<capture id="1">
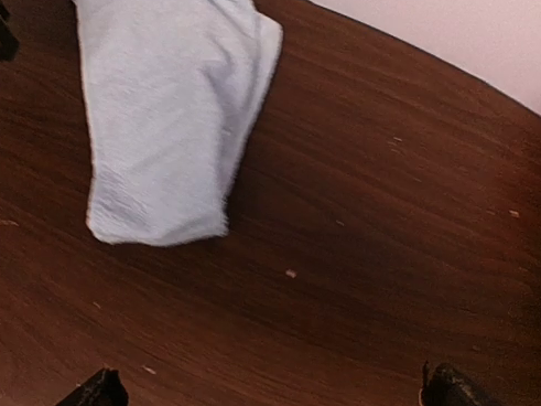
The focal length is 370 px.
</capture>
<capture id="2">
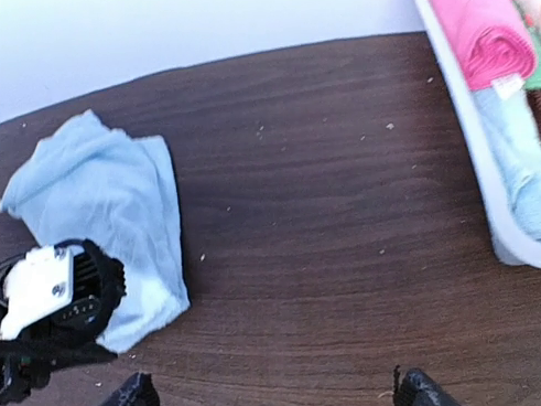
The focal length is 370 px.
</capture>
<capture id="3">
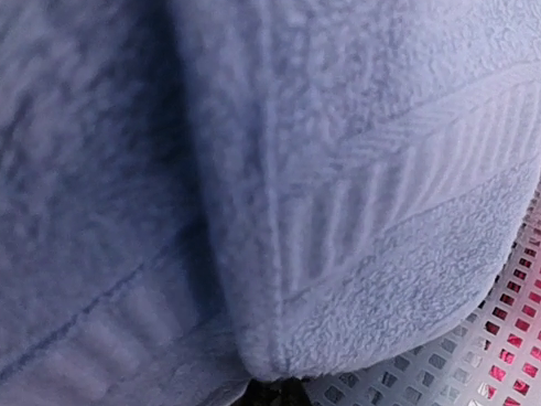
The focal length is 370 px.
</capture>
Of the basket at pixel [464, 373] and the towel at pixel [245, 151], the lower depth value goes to the towel.
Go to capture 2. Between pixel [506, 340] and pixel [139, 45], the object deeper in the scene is pixel [139, 45].
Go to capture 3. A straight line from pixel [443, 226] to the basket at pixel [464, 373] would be 11.6 centimeters long.
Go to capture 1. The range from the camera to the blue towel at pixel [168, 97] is 25.0 centimeters.
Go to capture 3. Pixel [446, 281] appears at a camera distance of 8.6 centimeters.
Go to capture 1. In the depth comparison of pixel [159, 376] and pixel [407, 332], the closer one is pixel [159, 376].
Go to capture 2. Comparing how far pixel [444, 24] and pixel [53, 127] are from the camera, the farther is pixel [53, 127].
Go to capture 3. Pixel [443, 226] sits 7.1 centimeters from the camera.
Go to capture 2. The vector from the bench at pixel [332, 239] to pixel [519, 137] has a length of 17.7 centimeters.
